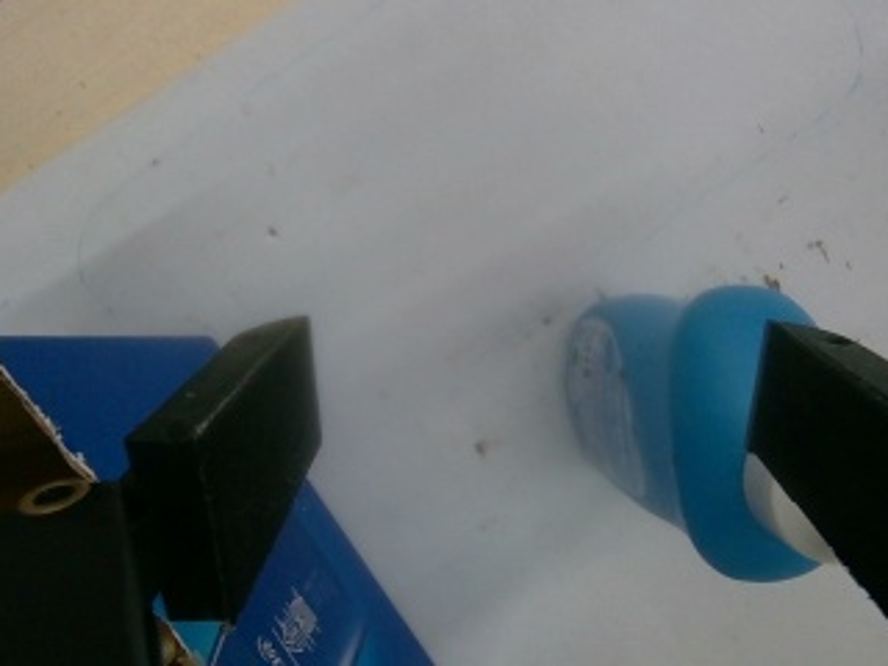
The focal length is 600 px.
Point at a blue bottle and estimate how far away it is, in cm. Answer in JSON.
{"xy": [664, 356], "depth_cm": 18.1}
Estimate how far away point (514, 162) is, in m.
0.317
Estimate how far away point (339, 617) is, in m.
0.247
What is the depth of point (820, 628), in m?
0.333
